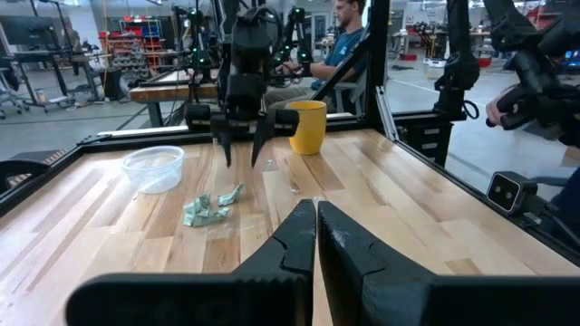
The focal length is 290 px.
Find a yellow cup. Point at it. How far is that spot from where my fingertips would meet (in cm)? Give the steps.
Where the fingertips would meet: pixel (319, 217), depth ≈ 11.0 cm
Yellow cup: pixel (306, 139), depth ≈ 61.5 cm
Ahead = object depth − fingertip depth = 61.5 − 11.0 = 50.5 cm
Right of the fingertips ≈ 2.0 cm
Down from the fingertips ≈ -7.4 cm
Straight-line distance = √(ahead² + right² + down²) = √(50.5² + 2.0² + (-7.4)²) = 51.1 cm
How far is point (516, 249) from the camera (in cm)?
34.1
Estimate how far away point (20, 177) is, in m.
0.55
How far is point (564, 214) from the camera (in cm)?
38.1
